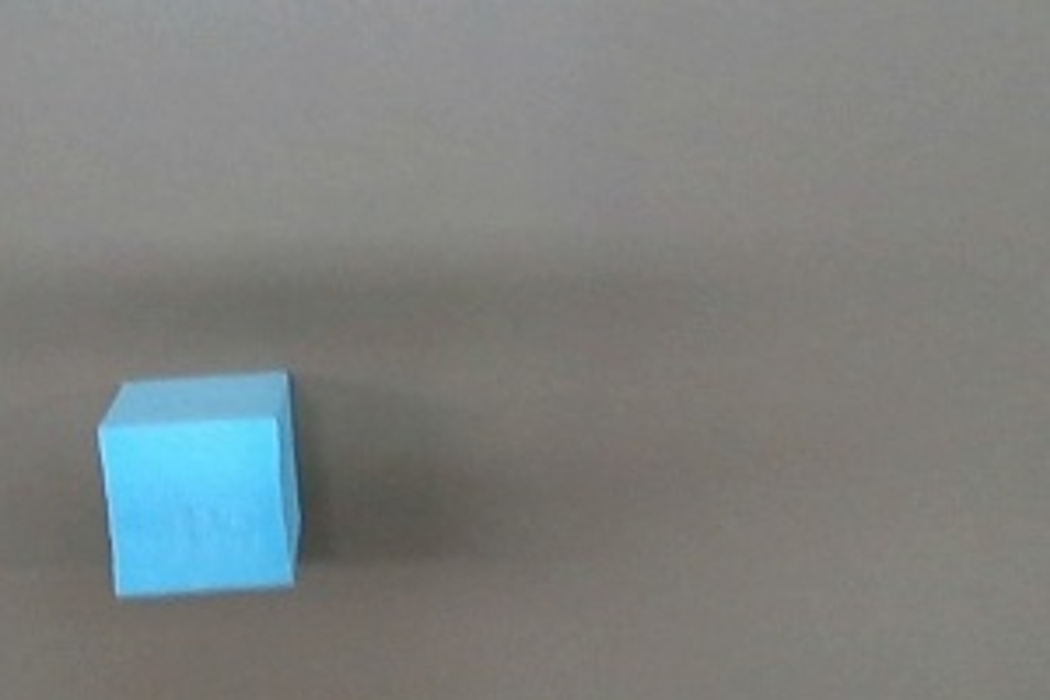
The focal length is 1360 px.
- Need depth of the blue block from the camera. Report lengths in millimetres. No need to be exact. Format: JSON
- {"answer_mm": 450}
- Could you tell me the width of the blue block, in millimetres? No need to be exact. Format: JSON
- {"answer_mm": 63}
